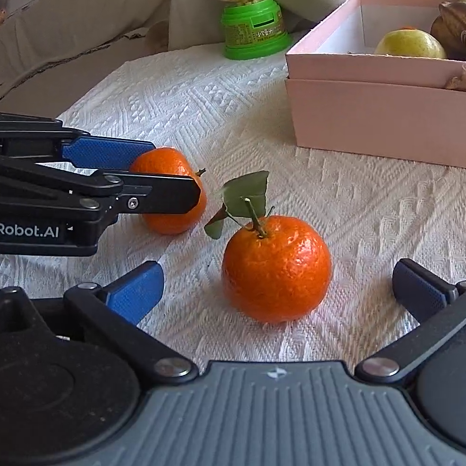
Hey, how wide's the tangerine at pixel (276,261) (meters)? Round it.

0.04 meters

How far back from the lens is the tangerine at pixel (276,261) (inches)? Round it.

5 inches

